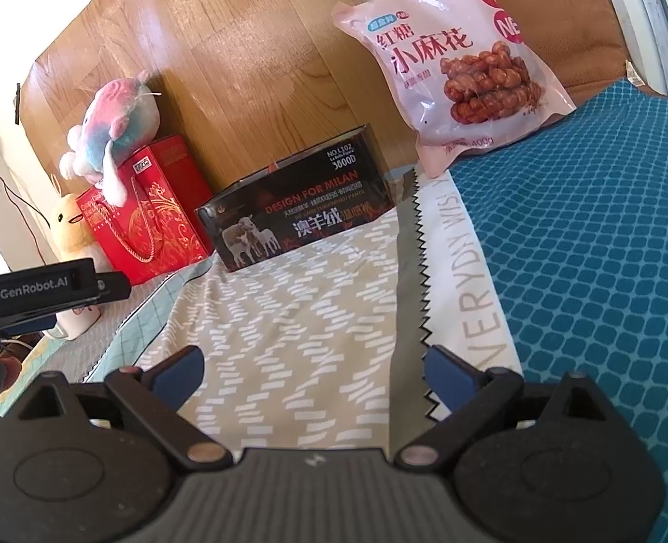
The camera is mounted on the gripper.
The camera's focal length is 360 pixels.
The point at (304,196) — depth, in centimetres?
Approx. 34.9cm.
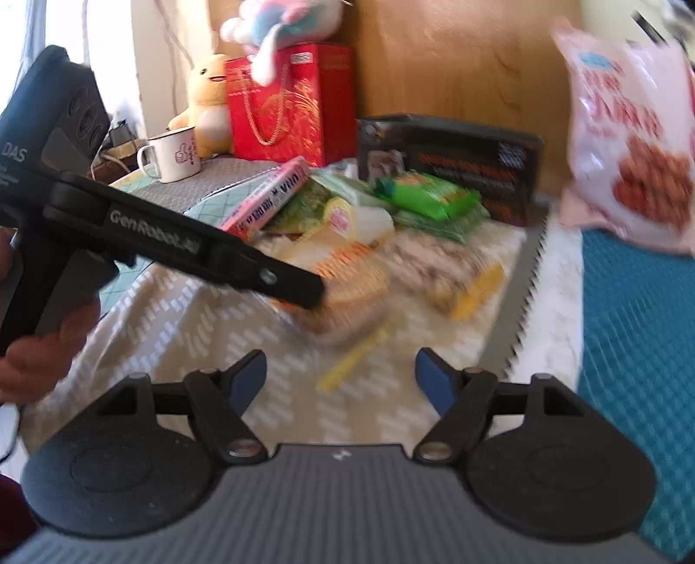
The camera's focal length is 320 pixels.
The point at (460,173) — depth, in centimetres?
Approx. 28.9cm.
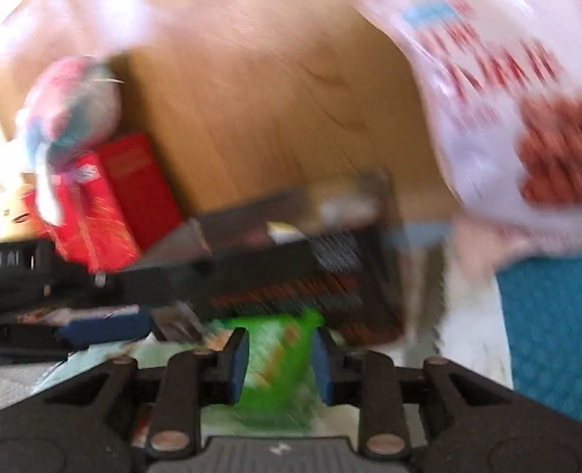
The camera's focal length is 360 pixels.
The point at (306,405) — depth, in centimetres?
Approx. 17.7cm.
